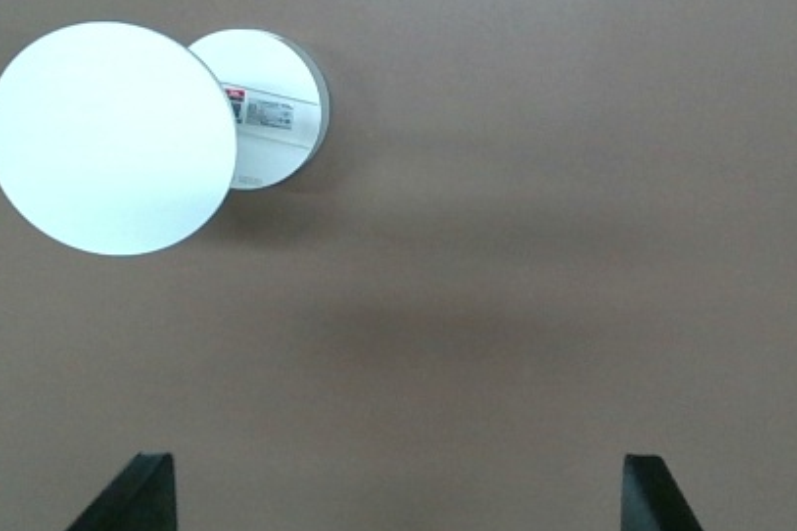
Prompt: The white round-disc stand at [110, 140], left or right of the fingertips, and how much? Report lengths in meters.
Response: Best guess: 0.16 meters to the left.

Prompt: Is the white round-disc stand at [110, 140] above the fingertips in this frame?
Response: Yes.

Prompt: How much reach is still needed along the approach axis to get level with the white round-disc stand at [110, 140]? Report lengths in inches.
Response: It's 8 inches.

